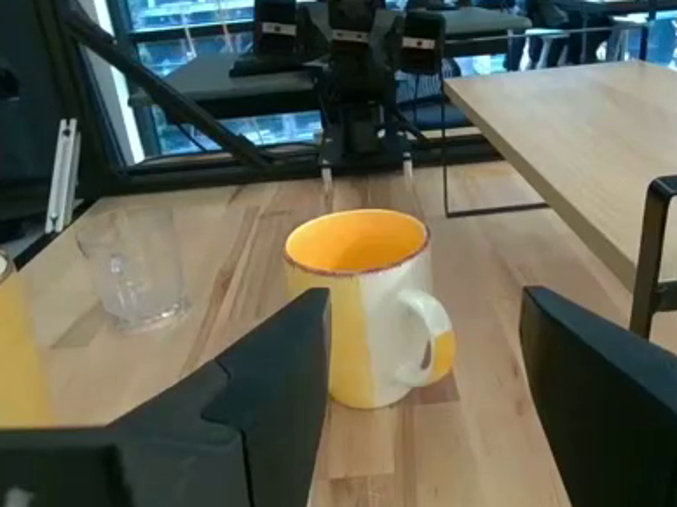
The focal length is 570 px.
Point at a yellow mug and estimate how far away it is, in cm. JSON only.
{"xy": [358, 250], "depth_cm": 37.4}
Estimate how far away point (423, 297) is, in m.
0.298
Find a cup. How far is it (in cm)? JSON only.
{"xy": [117, 265], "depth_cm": 42.9}
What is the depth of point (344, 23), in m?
0.564
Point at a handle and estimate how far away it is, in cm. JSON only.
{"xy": [412, 375], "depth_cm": 32.2}
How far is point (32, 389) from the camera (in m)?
0.316
